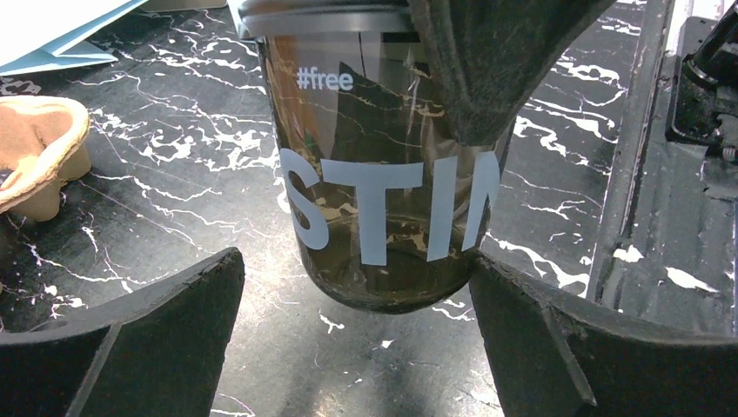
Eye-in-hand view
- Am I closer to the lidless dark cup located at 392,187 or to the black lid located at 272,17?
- the lidless dark cup
